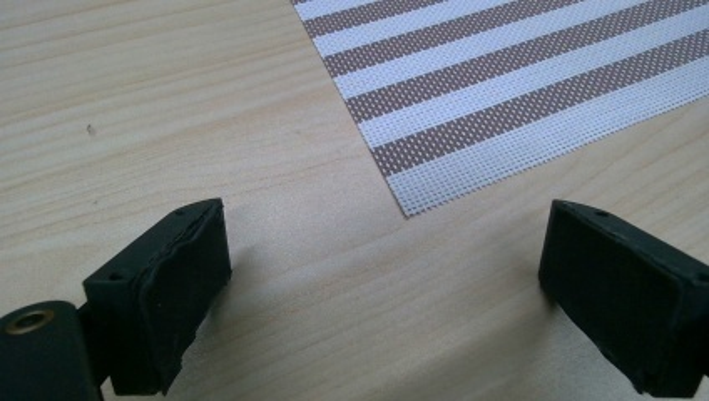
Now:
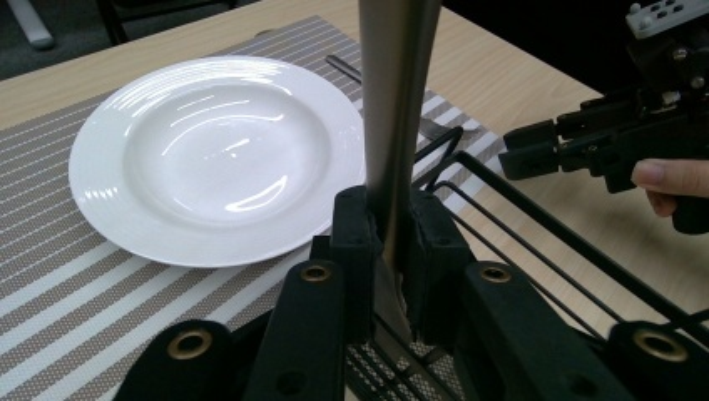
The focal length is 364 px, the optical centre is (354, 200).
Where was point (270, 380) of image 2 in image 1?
on the gripper
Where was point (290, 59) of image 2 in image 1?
out of view
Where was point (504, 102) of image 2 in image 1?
out of view
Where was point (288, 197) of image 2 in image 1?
out of view
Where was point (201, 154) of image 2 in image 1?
out of view
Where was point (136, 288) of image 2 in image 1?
out of view
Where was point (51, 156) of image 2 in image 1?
out of view
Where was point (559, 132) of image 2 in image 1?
out of view
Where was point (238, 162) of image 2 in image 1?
out of view
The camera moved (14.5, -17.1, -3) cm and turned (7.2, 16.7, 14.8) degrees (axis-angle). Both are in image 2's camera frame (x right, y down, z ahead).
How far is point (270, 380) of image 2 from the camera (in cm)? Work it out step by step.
Same point in image 1: it moves with the camera, so can't triangulate
Depth by eye ~ 4.8 cm
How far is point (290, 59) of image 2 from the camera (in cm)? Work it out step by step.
Same point in image 1: out of view, so can't triangulate
Depth by eye ~ 39.7 cm
